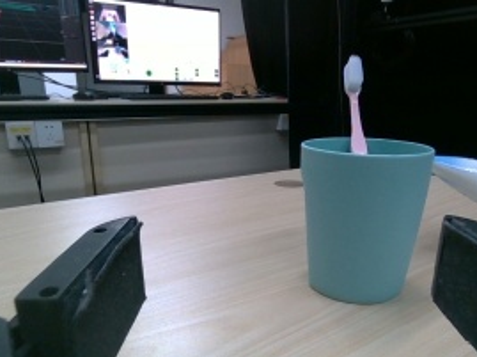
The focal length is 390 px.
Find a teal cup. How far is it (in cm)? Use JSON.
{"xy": [366, 190], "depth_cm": 22.6}
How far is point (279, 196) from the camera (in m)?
0.52
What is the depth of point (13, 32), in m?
1.46
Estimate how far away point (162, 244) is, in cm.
35.4
